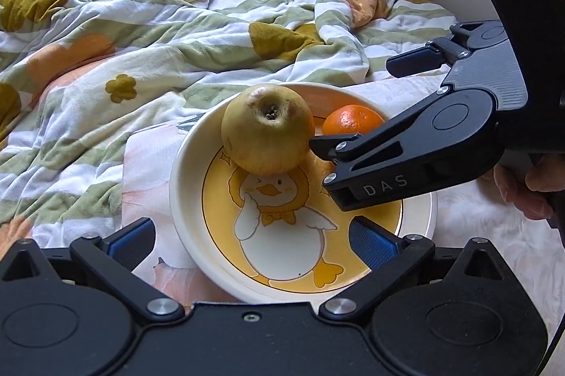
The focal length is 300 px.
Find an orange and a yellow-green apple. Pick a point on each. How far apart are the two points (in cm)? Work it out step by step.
Orange: pixel (350, 120), depth ≈ 21.5 cm
Yellow-green apple: pixel (266, 130), depth ≈ 20.1 cm
Gap across the image ≈ 6.4 cm
Depth gap = 21.5 - 20.1 = 1.4 cm
Total distance = √(gap across the image² + depth gap²) = √(6.4² + 1.4²) = 6.6 cm
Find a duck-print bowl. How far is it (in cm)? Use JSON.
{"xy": [186, 192], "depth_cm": 21.0}
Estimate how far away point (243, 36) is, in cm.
62.0
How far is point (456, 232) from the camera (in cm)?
20.3
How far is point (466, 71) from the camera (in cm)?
11.8
